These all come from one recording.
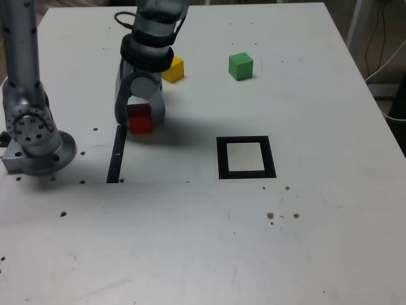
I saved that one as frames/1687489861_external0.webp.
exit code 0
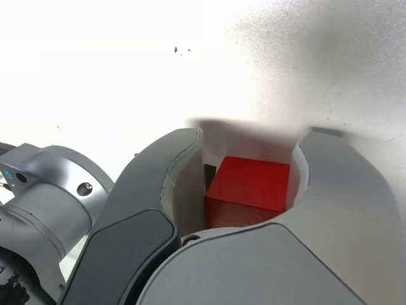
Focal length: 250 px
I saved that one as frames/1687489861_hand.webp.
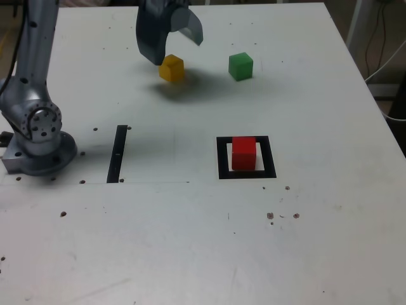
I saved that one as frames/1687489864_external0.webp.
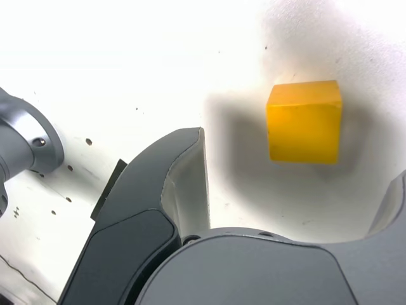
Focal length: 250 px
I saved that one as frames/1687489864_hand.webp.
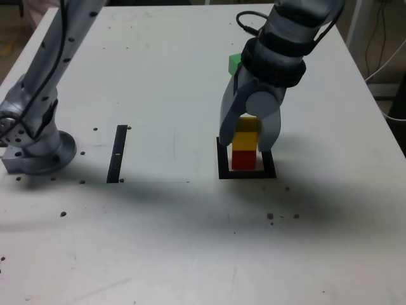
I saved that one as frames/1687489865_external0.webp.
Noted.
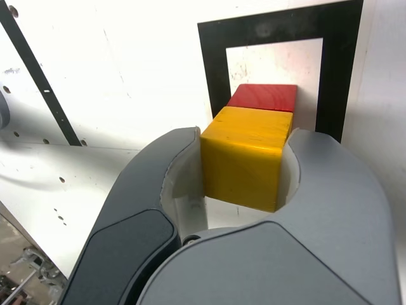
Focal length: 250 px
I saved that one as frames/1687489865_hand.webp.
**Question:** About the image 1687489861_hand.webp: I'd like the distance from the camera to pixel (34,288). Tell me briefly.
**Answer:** Somewhere near 0.180 metres.

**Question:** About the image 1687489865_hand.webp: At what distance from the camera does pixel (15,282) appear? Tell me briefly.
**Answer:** About 3.181 metres from the camera.

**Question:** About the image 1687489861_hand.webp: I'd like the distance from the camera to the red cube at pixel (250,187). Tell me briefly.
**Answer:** Around 0.129 metres.

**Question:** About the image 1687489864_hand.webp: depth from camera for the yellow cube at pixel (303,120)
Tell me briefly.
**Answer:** Roughly 0.143 metres from the viewpoint.

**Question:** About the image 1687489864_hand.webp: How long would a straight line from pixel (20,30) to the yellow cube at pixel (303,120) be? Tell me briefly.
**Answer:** About 0.268 metres, straight-line.

